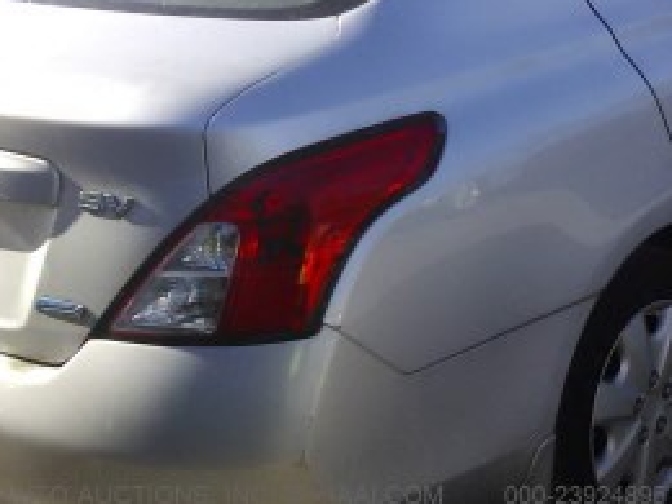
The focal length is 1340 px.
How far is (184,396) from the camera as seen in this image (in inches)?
87.1

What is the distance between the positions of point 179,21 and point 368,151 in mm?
554

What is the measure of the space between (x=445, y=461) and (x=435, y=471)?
0.09 ft

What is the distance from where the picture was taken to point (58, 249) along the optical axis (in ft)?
7.65

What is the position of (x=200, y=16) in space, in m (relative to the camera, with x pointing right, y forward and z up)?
(-0.26, 2.60, 0.45)

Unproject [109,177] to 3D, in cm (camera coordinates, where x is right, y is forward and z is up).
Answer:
(-37, 224, 12)

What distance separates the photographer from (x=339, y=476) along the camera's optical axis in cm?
227

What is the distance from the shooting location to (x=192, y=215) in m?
2.20

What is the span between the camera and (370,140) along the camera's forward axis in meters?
2.26

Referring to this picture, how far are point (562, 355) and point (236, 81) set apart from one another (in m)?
0.83

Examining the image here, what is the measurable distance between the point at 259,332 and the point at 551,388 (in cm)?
67

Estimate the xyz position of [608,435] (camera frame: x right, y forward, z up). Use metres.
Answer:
(0.58, 2.84, -0.39)

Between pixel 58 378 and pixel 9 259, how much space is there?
0.24 m

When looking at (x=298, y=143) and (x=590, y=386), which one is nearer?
(x=298, y=143)

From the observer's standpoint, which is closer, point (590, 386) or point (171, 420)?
point (171, 420)

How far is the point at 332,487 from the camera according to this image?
7.46ft

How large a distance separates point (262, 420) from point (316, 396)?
9 cm

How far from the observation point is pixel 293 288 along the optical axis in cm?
220

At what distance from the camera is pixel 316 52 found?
92.2 inches

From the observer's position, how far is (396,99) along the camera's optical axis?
2314 millimetres

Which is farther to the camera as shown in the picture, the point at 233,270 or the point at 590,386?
the point at 590,386
